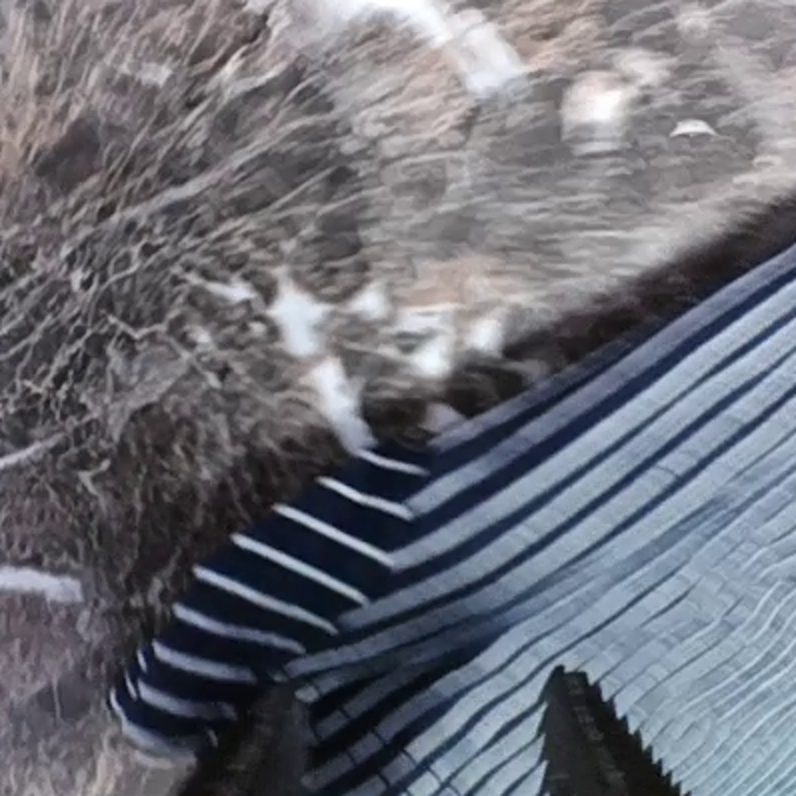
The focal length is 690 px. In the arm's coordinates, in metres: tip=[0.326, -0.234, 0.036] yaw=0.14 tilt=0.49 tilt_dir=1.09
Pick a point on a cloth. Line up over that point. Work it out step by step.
Cloth: at (767, 517)
Going straight down, the gripper lands at: (399, 666)
Gap right in the picture ~ 0.080 m
Gap up in the picture ~ 0.016 m
Picture right, in the arm's axes = (cos(yaw), sin(yaw)) = (cos(0.14), sin(0.14)) = (0.990, 0.140)
Picture up, in the arm's axes = (-sin(yaw), cos(yaw)) = (-0.140, 0.990)
Move = gap right * picture right + gap up * picture up = 0.080 * (0.990, 0.140) + 0.016 * (-0.140, 0.990) = (0.077, 0.027) m
Target = tip + move = (0.326, -0.234) + (0.077, 0.027) = (0.403, -0.207) m
Distance to move = sqrt(0.077**2 + 0.027**2) = 0.082 m
Lined up before moving (within 0.02 m)? 0.082 >= 0.02, so no
